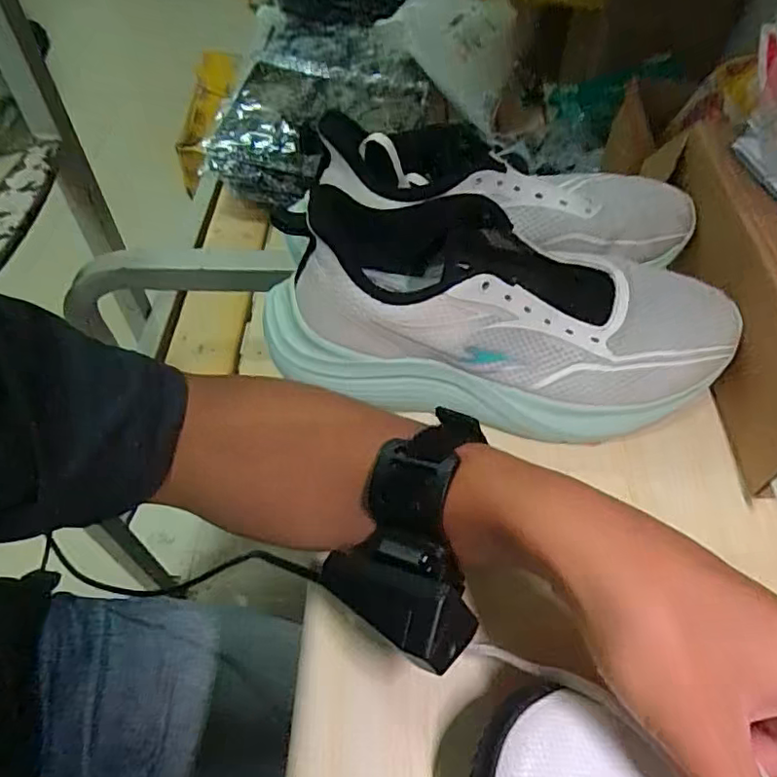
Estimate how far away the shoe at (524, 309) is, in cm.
33.6
